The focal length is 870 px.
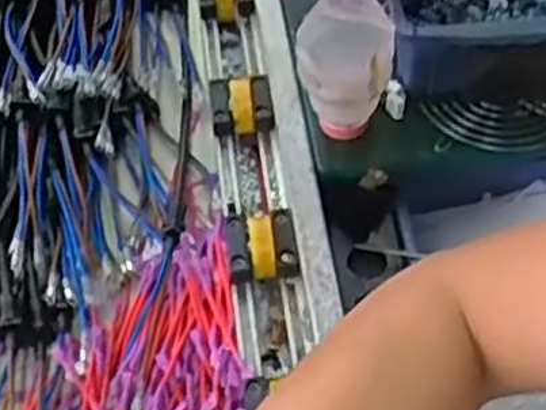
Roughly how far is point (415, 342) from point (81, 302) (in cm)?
38.7

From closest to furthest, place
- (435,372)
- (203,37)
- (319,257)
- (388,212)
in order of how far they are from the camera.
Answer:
(435,372)
(319,257)
(388,212)
(203,37)

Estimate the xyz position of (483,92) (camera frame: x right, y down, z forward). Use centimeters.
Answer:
(16.3, -8.7, 67.1)

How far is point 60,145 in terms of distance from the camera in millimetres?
744

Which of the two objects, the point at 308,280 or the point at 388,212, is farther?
the point at 388,212

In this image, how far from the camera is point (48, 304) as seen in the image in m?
0.672

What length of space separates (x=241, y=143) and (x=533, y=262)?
1.470 feet

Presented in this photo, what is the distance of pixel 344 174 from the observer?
0.657 meters

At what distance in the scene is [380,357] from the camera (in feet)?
1.125

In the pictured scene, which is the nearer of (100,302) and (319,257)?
(319,257)

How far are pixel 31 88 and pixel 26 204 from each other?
0.117m

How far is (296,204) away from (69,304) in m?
0.189

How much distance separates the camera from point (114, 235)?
2.356ft

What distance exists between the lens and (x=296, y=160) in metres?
0.670

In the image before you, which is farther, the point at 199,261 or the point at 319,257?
the point at 199,261

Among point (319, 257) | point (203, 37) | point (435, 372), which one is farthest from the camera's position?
point (203, 37)

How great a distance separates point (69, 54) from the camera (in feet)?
2.628

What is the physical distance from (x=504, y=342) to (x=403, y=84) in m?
0.366

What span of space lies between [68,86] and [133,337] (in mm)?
236

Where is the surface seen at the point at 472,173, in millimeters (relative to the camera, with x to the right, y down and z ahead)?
(156, -25, 680)

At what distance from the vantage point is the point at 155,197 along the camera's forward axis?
73.6 centimetres

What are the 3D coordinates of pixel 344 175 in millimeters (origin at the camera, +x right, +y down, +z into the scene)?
(54, -22, 658)

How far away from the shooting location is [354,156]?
66.4cm
